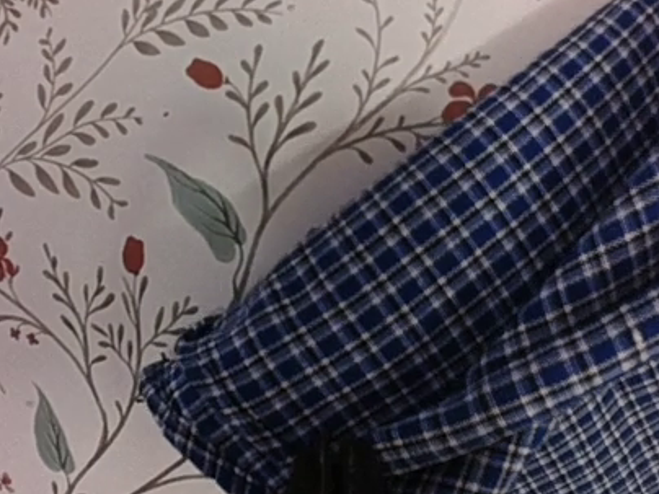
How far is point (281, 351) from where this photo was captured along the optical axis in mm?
119

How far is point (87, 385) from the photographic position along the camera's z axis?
0.15 m

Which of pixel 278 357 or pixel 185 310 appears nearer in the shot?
pixel 278 357

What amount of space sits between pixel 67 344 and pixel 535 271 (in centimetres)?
12.8

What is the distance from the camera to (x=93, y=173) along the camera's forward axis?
0.14m

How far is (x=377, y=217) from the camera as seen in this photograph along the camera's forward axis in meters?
0.12

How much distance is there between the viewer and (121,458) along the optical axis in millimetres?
156

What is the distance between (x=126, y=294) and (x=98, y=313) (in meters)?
0.01

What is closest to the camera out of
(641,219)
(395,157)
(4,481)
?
(641,219)

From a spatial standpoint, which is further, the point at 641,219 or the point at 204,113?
the point at 204,113

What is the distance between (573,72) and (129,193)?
4.32 inches

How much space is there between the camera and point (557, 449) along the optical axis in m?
0.13

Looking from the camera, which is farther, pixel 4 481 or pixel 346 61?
pixel 4 481

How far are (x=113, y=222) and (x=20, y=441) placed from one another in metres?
0.09

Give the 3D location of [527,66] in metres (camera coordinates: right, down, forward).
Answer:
(0.044, -0.039, 0.113)

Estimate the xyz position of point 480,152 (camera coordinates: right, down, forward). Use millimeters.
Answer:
(31, -19, 110)

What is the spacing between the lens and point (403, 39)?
119mm

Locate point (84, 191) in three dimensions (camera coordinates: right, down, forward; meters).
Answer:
(-0.065, -0.014, 0.137)

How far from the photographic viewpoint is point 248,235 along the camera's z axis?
13.4 cm

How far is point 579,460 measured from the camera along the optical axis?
0.436 feet

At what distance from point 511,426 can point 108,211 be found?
11.0 cm

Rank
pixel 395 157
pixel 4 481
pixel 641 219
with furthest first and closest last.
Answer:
pixel 4 481 → pixel 395 157 → pixel 641 219

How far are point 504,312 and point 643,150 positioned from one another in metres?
0.05
